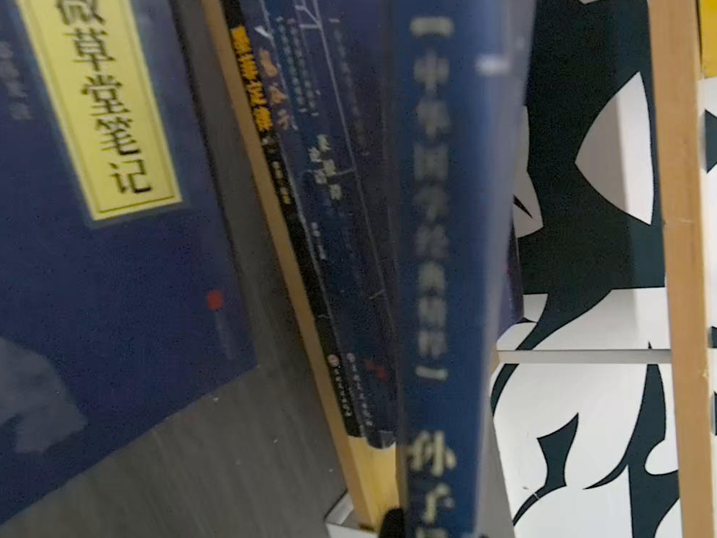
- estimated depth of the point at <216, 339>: 0.229 m.
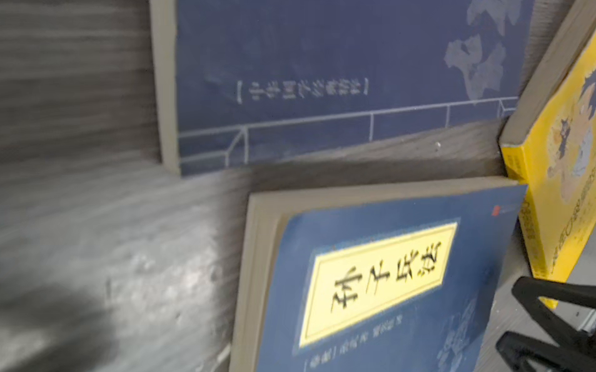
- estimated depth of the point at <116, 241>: 0.105 m.
